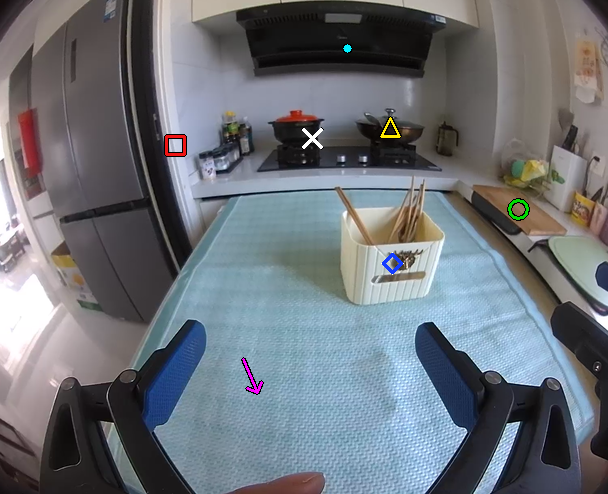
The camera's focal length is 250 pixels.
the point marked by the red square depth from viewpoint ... 30 in
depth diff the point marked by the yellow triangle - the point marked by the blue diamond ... 21 in
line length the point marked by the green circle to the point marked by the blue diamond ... 22 in
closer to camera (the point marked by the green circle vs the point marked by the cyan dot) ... The point marked by the green circle
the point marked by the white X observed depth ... 42 in
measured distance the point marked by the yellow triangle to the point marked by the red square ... 33 in
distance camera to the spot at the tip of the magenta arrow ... 12 in
